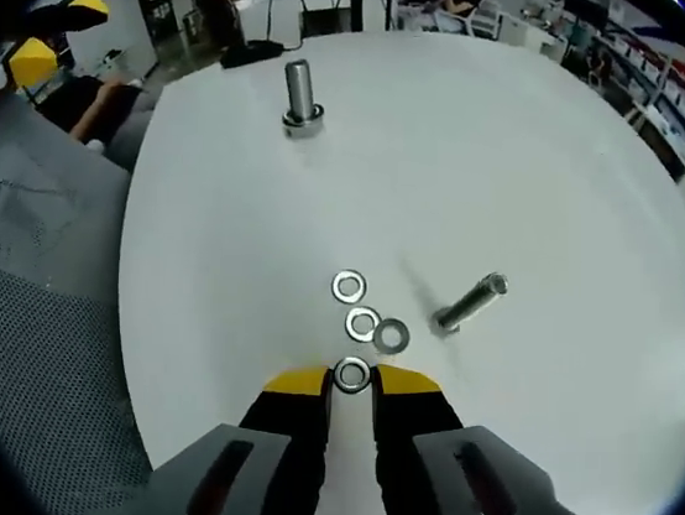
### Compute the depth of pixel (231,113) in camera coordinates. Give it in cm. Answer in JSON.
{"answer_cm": 23.9}

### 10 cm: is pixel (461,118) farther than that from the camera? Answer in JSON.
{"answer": true}

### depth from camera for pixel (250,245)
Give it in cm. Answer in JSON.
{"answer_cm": 15.7}

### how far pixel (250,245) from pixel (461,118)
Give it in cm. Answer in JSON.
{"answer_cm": 23.7}

